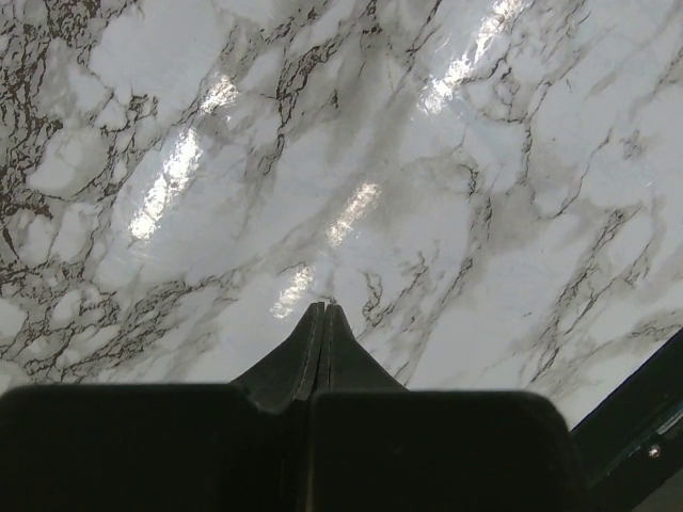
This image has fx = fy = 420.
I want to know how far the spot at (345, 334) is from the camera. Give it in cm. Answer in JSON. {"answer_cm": 11.2}
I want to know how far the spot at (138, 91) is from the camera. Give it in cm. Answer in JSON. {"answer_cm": 17.9}
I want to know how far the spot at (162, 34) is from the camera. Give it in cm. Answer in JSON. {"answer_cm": 17.3}
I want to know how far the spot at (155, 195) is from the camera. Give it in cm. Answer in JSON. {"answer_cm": 19.8}
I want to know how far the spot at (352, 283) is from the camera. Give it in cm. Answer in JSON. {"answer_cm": 23.3}
